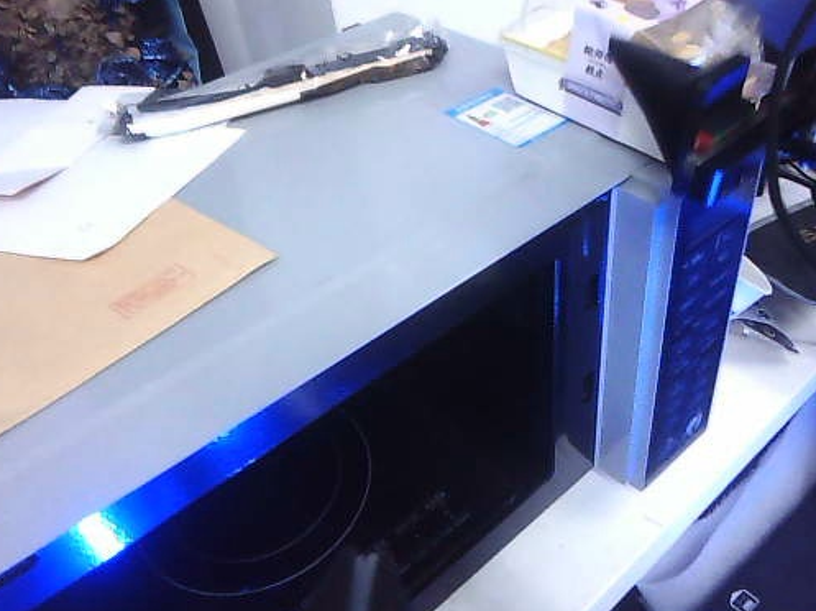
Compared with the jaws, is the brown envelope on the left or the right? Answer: left
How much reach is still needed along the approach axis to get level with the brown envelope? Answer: 198 mm
